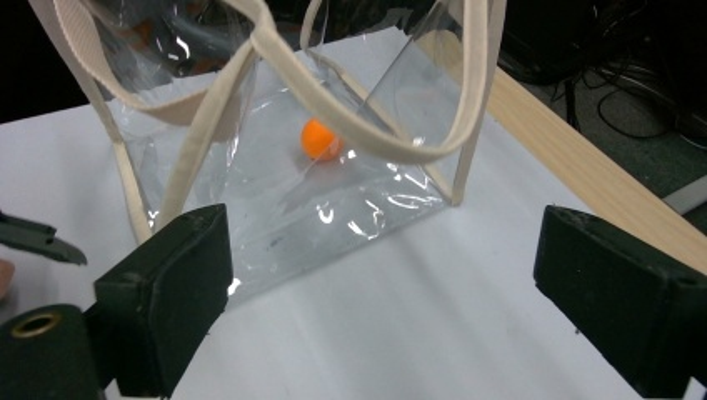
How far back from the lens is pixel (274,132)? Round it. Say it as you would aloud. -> thirty-six centimetres
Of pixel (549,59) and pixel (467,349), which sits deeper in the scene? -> pixel (549,59)
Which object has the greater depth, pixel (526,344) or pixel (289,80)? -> pixel (526,344)
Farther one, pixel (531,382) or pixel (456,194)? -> pixel (456,194)
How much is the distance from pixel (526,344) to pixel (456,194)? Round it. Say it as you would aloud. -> thirteen centimetres
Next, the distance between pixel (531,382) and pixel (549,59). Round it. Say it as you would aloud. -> one hundred fifty centimetres
